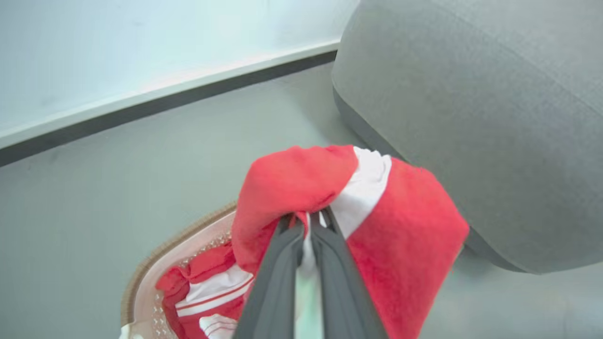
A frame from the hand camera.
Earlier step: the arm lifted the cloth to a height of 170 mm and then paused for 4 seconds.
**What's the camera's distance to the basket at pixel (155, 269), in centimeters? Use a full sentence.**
The distance between the lens and the basket at pixel (155, 269) is 25.4 centimeters.

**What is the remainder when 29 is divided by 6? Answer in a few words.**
The remainder is 5

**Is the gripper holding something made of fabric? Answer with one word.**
Yes

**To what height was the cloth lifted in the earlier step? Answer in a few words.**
170 mm

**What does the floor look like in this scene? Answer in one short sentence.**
The floor is plain, smooth and grey.

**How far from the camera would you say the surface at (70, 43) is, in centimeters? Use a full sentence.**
The camera sees the surface at (70, 43) at a depth of 35.3 centimeters.

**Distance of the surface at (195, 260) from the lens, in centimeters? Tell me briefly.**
The depth at the surface at (195, 260) is 28.6 centimeters.

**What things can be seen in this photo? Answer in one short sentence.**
A gripper holding red and white fabric, a basket with more red and white fabric, a grey upholstered piece of furniture and a white wall are in view.

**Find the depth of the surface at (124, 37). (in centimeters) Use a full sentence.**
The photo places the surface at (124, 37) at a depth of 39.5 centimeters.

